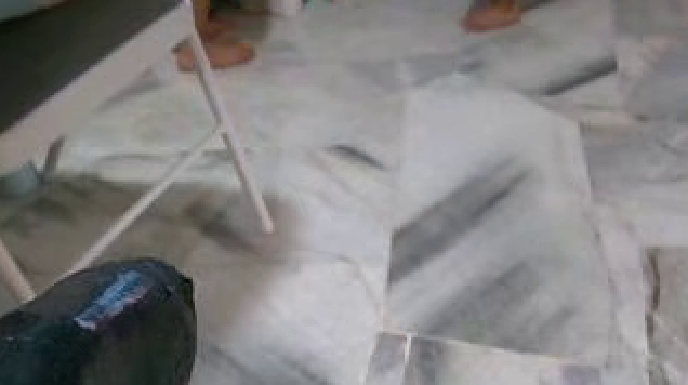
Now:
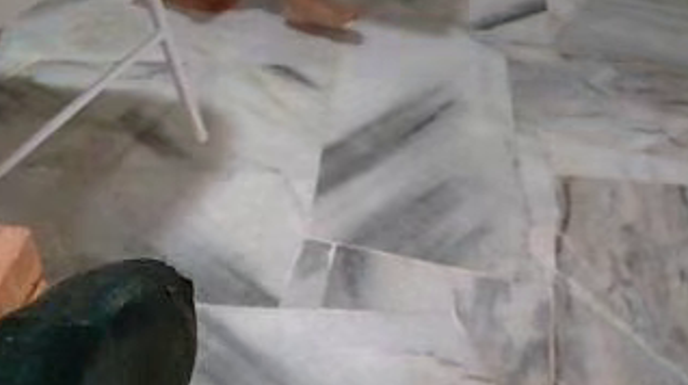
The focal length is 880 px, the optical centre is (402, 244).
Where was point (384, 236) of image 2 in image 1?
[462, 325]
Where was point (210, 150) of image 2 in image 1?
[277, 241]
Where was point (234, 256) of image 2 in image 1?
[305, 355]
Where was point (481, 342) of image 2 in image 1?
out of view
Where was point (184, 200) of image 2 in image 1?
[252, 295]
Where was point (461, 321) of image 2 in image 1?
out of view
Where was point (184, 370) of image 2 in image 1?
on the gripper
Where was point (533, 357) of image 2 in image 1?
out of view
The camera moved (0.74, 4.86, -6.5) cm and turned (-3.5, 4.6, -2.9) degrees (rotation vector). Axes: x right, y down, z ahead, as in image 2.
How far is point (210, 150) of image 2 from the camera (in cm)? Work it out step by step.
Same point in image 1: (277, 241)
Lens distortion: small
Without the rotation = (277, 241) rotated by (3.5, -4.6, 2.9) degrees = (205, 178)
Parallax in y = 178 - 150 = 28 px
Pixels from centre = 178 - 244 = -66 px
Depth = (focal length * move down - pixels from centre * move ahead) / parallax = (880 * 4.86 - (-66) * (-6.5)) / 28 = (4276.8 - 429) / 28 = 3847.8 / 28 = 137.4 cm
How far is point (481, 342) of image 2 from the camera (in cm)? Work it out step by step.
Same point in image 1: out of view, so can't triangulate
Estimated depth: about 114.2 cm
